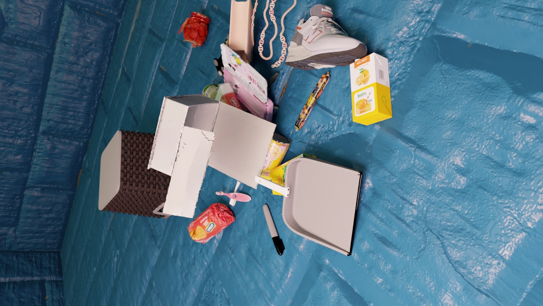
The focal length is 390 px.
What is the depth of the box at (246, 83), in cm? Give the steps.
Edge pixels: (220, 44), (270, 121)
Real span across the line of sight ≈ 23.5 cm
Span in the image = √((270 - 220)² + (121 - 44)²) = 92 px
Depth = focal length · real span / span in the image = 390 · 23.5 / 92 = 99.6 cm
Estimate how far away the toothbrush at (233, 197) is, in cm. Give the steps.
Edge pixels: (215, 193), (251, 198)
Real span across the line of sight ≈ 9.9 cm
Span in the image = √((251 - 215)² + (198 - 193)²) = 36 px
Depth = focal length · real span / span in the image = 390 · 9.9 / 36 = 107.2 cm
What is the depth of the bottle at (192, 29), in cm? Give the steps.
Edge pixels: (202, 14), (184, 41)
Real span across the line of sight ≈ 11.7 cm
Span in the image = √((202 - 184)² + (41 - 14)²) = 32 px
Depth = focal length · real span / span in the image = 390 · 11.7 / 32 = 142.6 cm
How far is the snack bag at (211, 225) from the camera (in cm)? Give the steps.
Edge pixels: (191, 238), (228, 208)
Real span across the line of sight ≈ 13.7 cm
Span in the image = √((228 - 191)² + (238 - 208)²) = 48 px
Depth = focal length · real span / span in the image = 390 · 13.7 / 48 = 111.3 cm
